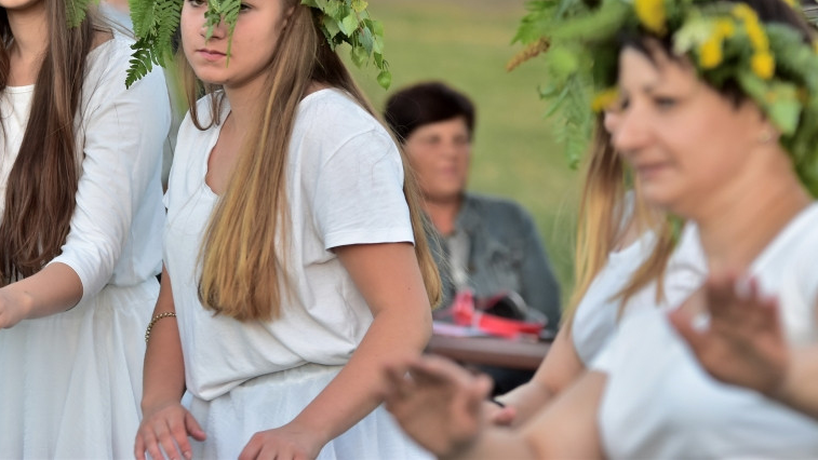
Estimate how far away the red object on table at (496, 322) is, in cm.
922.7
